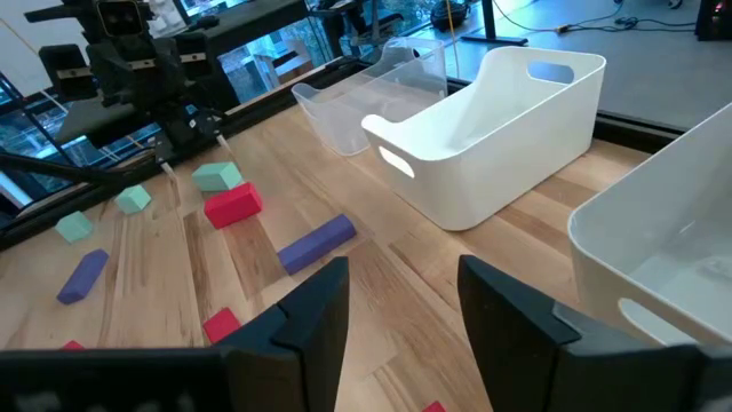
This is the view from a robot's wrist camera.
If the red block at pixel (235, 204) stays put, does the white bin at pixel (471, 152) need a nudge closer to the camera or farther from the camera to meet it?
farther
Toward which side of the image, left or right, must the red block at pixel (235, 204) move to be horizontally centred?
right
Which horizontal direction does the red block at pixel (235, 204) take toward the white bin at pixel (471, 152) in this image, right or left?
right
